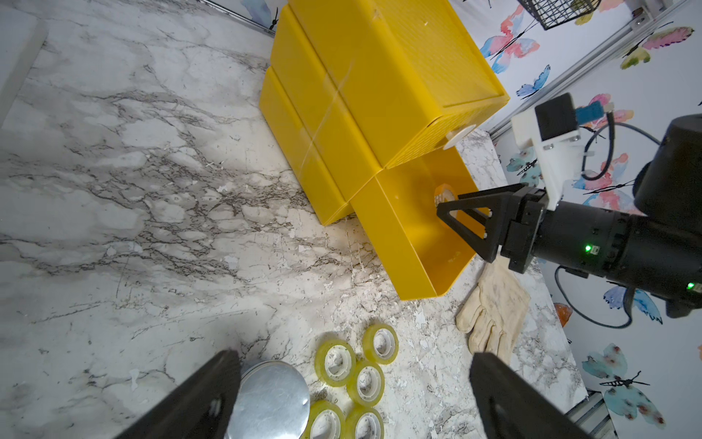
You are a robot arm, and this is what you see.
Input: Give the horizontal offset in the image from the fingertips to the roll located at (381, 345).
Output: right by 3.9 cm
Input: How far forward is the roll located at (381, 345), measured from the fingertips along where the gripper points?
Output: ~17.6 cm
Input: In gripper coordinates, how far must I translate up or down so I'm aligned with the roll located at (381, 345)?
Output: down by 21.1 cm
